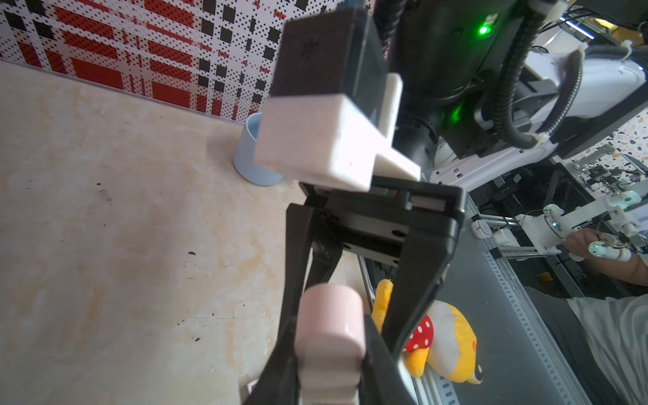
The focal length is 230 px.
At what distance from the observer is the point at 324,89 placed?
0.207 feet

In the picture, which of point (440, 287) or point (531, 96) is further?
point (531, 96)

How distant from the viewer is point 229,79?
0.486m

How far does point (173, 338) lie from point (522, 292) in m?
0.868

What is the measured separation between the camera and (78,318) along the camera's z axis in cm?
23.9

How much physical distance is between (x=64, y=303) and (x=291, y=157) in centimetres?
33.7

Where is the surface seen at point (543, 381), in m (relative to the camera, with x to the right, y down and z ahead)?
(0.487, 0.385, 0.518)

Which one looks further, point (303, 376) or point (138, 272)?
point (138, 272)

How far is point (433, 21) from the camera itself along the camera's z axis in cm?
11.6

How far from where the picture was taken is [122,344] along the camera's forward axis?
0.799 feet

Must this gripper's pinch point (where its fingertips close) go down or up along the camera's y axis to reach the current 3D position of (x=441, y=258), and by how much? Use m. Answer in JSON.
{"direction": "up", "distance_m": 0.026}

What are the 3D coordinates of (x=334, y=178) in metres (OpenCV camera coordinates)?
(0.002, -0.006, 0.064)

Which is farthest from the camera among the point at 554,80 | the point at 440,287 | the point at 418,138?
the point at 554,80

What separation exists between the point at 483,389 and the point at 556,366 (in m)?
0.312

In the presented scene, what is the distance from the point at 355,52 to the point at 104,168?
0.419 meters

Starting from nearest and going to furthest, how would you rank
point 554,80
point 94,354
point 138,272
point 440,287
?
point 440,287
point 554,80
point 94,354
point 138,272

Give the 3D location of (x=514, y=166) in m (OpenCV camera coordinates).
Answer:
(0.287, -0.048, 0.353)

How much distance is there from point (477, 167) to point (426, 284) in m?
0.320

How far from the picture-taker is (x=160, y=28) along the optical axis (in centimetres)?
39.7

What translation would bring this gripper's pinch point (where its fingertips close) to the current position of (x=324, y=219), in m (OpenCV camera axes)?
(-0.002, -0.039, 0.055)

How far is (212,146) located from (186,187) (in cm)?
10.1

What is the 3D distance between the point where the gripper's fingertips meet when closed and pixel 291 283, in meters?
0.044

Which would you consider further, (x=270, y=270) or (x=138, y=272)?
(x=270, y=270)

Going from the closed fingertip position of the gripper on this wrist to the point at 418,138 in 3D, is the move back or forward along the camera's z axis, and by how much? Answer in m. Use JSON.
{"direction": "forward", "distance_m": 0.064}

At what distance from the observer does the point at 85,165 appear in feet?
1.033

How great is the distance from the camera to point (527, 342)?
1.846 ft

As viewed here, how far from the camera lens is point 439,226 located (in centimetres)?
11.2
